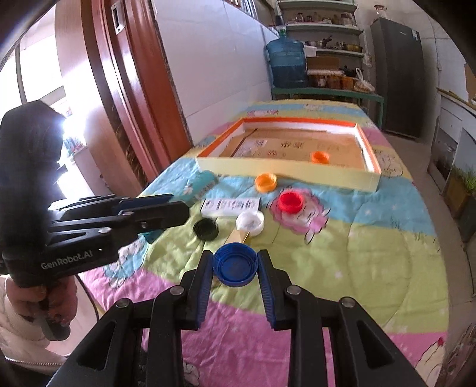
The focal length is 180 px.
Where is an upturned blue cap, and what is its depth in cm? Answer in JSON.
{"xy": [235, 263], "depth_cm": 11.7}
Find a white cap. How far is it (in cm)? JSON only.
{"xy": [250, 222], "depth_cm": 20.4}
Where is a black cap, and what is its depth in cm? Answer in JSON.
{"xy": [205, 228], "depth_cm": 21.3}
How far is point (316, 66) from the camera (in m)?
0.909
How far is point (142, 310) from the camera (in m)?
0.062
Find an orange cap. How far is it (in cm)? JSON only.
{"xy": [265, 182], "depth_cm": 26.2}
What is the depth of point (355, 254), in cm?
15.3
